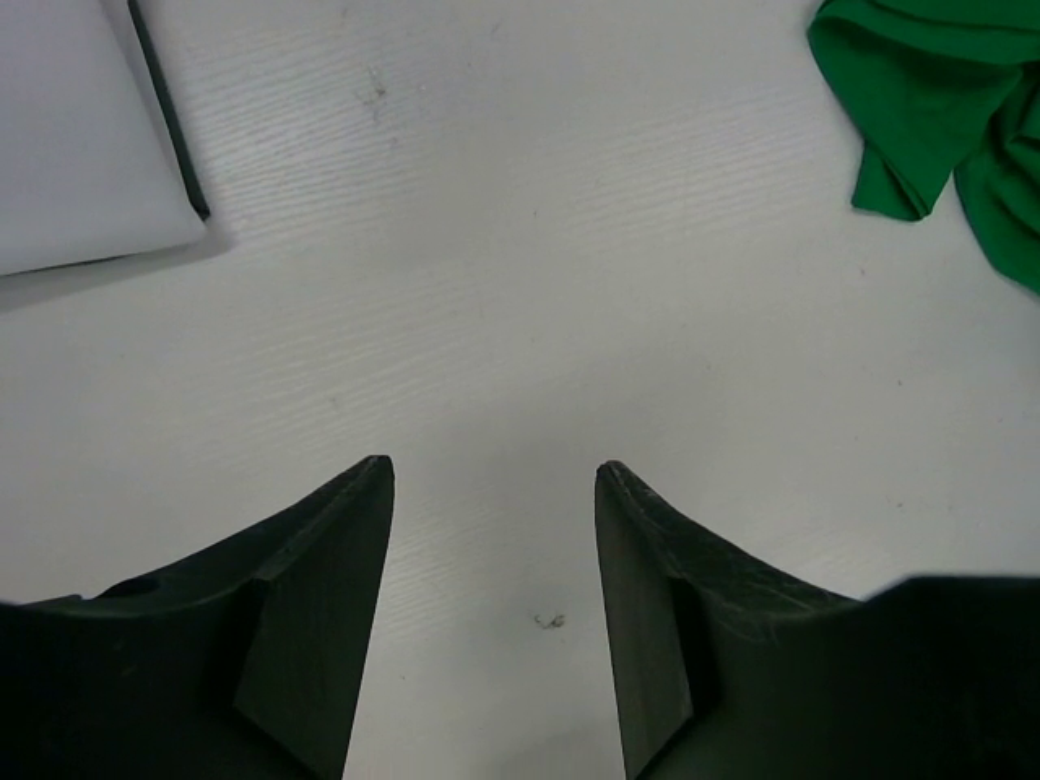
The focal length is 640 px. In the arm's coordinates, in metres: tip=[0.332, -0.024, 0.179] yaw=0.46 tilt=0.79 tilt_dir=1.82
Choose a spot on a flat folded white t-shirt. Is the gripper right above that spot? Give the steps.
Flat folded white t-shirt: at (73, 147)
Spot straight below the gripper: (431, 398)
Error right in the image ≈ -0.135 m
Error up in the image ≈ 0.100 m
Image right, in the arm's axes = (cos(yaw), sin(yaw)) = (cos(0.46), sin(0.46)) = (0.896, 0.444)
Image up, in the arm's axes = (-sin(yaw), cos(yaw)) = (-0.444, 0.896)
Move = error right · image right + error up · image up = -0.135 · (0.896, 0.444) + 0.100 · (-0.444, 0.896) = (-0.165, 0.030) m
Goal = tip + move = (0.332, -0.024) + (-0.165, 0.030) = (0.167, 0.006) m
Distance to move = √((-0.165)² + 0.030²) = 0.168 m
Lined up (within 0.02 m)? 0.168 ≥ 0.02, so no
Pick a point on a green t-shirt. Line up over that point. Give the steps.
Green t-shirt: at (927, 98)
Spot straight below the gripper: (431, 398)
Error right in the image ≈ 0.253 m
Error up in the image ≈ 0.154 m
Image right, in the arm's axes = (cos(yaw), sin(yaw)) = (cos(0.46), sin(0.46)) = (0.896, 0.444)
Image up, in the arm's axes = (-sin(yaw), cos(yaw)) = (-0.444, 0.896)
Move = error right · image right + error up · image up = 0.253 · (0.896, 0.444) + 0.154 · (-0.444, 0.896) = (0.158, 0.250) m
Goal = tip + move = (0.332, -0.024) + (0.158, 0.250) = (0.490, 0.226) m
Distance to move = √(0.158² + 0.250²) = 0.296 m
Lined up before moving (within 0.02 m)? 0.296 ≥ 0.02, so no
